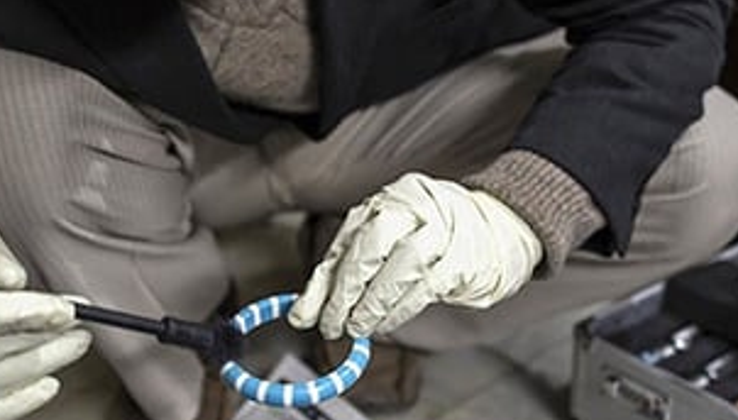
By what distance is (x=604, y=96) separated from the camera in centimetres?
80

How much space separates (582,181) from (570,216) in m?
0.03

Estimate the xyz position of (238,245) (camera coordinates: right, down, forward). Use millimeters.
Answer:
(-143, 39, 1344)

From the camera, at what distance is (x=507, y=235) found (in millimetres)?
730

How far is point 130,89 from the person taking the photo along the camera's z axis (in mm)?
858

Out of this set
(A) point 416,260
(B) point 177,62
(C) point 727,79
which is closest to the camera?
(A) point 416,260

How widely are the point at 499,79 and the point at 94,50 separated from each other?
319 mm

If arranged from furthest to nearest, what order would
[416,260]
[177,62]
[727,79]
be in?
[727,79]
[177,62]
[416,260]

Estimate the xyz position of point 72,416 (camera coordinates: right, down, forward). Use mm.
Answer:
(-259, 181, 1066)

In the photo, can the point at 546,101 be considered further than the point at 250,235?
No

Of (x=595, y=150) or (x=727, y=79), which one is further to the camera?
(x=727, y=79)

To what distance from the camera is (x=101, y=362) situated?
1143 mm

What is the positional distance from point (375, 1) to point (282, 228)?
594 mm

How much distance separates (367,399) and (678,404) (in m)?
0.28

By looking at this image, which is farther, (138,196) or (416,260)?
(138,196)

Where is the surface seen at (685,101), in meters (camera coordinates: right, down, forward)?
(0.21, -0.07, 0.83)

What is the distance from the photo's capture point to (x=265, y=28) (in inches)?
32.6

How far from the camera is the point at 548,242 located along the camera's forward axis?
2.43ft

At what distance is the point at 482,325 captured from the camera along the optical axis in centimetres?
102

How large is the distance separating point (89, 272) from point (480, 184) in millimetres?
304

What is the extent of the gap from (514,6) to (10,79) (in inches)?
15.1

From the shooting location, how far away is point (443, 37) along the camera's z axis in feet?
3.04

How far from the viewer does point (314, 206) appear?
1033 millimetres
